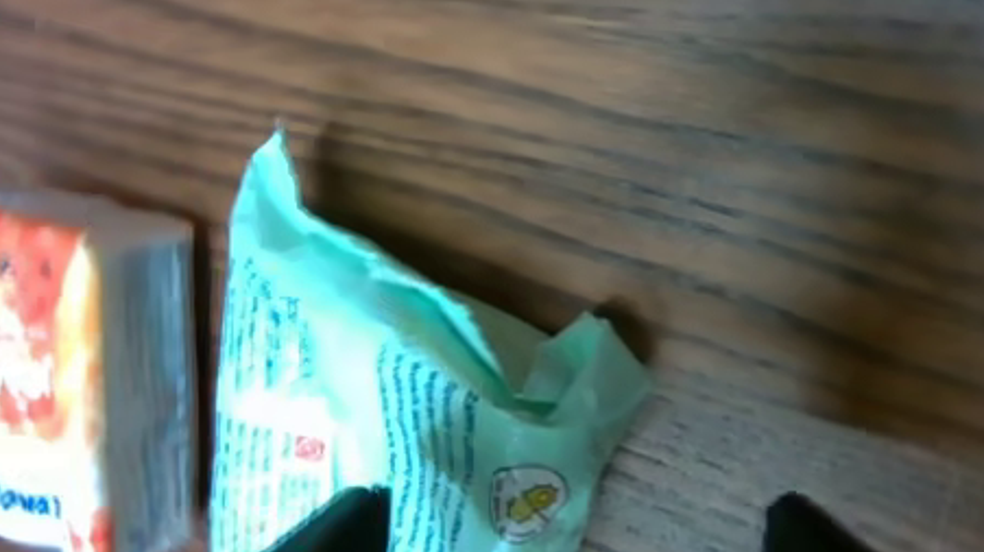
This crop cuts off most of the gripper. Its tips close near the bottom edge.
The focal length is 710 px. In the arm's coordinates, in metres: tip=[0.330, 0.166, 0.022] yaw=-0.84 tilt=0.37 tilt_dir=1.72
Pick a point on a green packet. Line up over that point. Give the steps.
Green packet: pixel (413, 446)
Where the gripper would land: (595, 499)
Gap right in the picture ~ -0.025 m
Gap up in the picture ~ 0.008 m
Picture right, in the arm's axes = (cos(yaw), sin(yaw)) = (cos(-0.84), sin(-0.84)) = (0.667, -0.745)
Picture up, in the arm's axes = (-sin(yaw), cos(yaw)) = (0.745, 0.667)
Move = gap right * picture right + gap up * picture up = -0.025 * (0.667, -0.745) + 0.008 * (0.745, 0.667) = (-0.011, 0.024) m
New position = tip + move = (0.330, 0.166) + (-0.011, 0.024) = (0.319, 0.190) m
Distance to move = sqrt((-0.011)**2 + 0.024**2) = 0.026 m
Lined up already (within 0.02 m)? 0.026 >= 0.02, so no
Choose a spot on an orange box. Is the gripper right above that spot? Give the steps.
Orange box: pixel (42, 380)
Where the gripper would land: (595, 499)
Gap right in the picture ~ -0.111 m
Gap up in the picture ~ 0.004 m
Picture right, in the arm's axes = (cos(yaw), sin(yaw)) = (cos(-0.84), sin(-0.84)) = (0.667, -0.745)
Picture up, in the arm's axes = (-sin(yaw), cos(yaw)) = (0.745, 0.667)
Move = gap right * picture right + gap up * picture up = -0.111 * (0.667, -0.745) + 0.004 * (0.745, 0.667) = (-0.071, 0.085) m
New position = tip + move = (0.330, 0.166) + (-0.071, 0.085) = (0.259, 0.251) m
Distance to move = sqrt((-0.071)**2 + 0.085**2) = 0.111 m
Lined up (within 0.02 m)? 0.111 >= 0.02, so no
